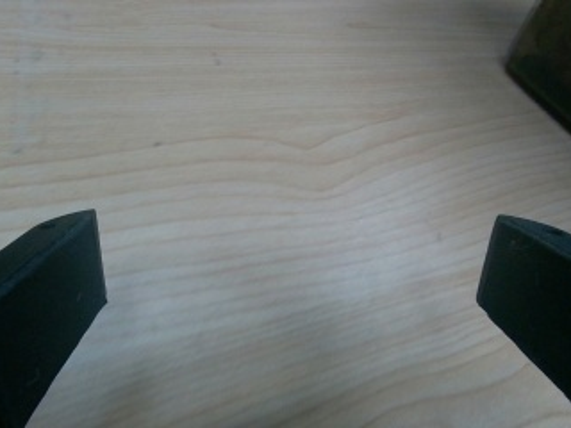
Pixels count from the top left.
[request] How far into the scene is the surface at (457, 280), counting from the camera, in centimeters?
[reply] approximately 15.1 centimeters
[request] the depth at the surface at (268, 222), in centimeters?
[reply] approximately 15.4 centimeters
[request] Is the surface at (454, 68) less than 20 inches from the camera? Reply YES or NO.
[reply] YES
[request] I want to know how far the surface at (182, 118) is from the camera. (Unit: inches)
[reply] approximately 7.0 inches
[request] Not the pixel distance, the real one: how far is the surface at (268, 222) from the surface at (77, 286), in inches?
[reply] approximately 3.4 inches
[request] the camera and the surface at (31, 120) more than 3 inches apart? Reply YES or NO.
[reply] YES
